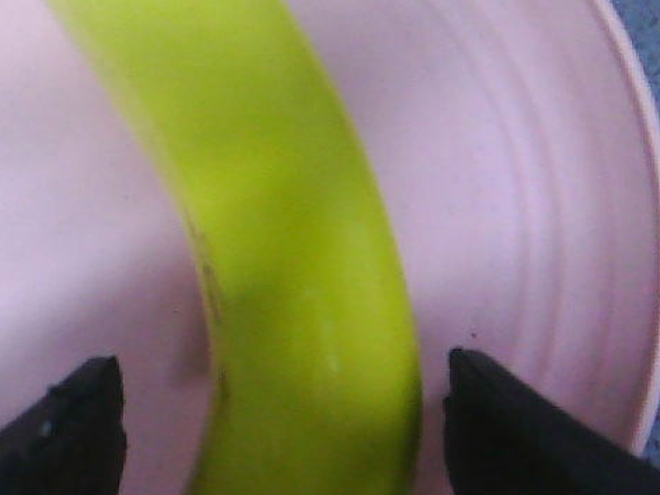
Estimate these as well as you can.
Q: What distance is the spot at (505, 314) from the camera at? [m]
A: 0.151
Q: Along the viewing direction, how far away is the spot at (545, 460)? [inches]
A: 3.3
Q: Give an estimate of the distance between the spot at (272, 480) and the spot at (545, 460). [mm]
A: 51
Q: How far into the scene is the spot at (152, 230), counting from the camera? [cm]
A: 14.4
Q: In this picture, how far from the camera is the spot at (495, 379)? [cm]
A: 10.5
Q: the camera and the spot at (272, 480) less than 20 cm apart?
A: Yes
